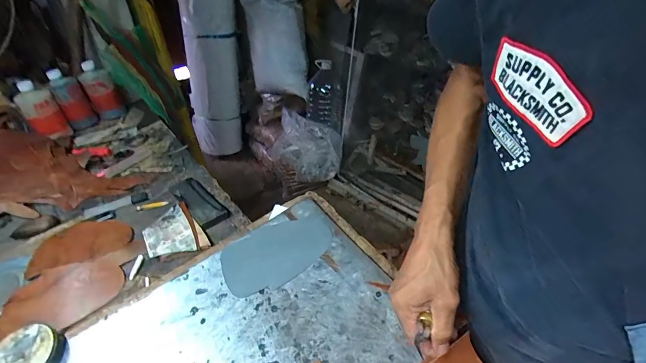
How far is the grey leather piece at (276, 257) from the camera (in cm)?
51.0
